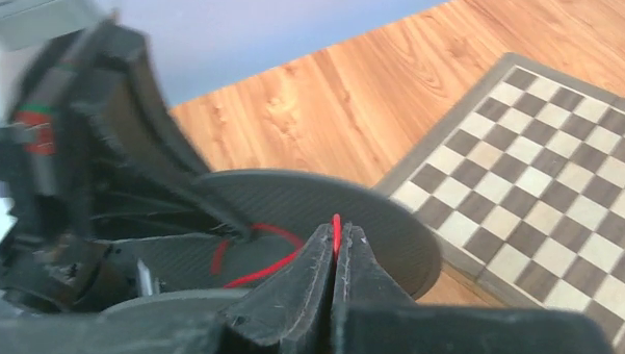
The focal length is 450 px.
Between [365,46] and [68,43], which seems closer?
[68,43]

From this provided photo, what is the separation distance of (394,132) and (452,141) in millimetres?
81

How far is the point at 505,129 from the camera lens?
0.488m

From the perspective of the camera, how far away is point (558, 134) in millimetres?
468

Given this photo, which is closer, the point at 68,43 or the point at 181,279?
the point at 68,43

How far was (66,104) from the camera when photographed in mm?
163

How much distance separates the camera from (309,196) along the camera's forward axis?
0.751 feet

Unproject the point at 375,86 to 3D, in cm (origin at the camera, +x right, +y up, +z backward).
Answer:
(8.7, 12.2, -60.1)

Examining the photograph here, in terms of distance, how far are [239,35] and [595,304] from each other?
544mm

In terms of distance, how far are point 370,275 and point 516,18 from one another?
0.647 meters

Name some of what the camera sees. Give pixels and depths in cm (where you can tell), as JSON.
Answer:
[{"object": "chessboard", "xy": [581, 185], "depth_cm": 43.0}, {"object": "wire", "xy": [336, 225]}, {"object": "spool", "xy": [384, 238], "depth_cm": 24.6}]

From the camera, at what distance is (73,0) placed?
0.432ft

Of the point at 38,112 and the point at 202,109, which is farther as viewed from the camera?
the point at 202,109

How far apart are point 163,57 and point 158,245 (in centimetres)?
43.7

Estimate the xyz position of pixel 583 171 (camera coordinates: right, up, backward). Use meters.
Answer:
(0.282, 0.006, -0.438)

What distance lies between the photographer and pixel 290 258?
0.249 metres

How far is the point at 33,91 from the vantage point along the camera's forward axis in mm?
162

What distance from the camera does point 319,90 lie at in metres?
0.619
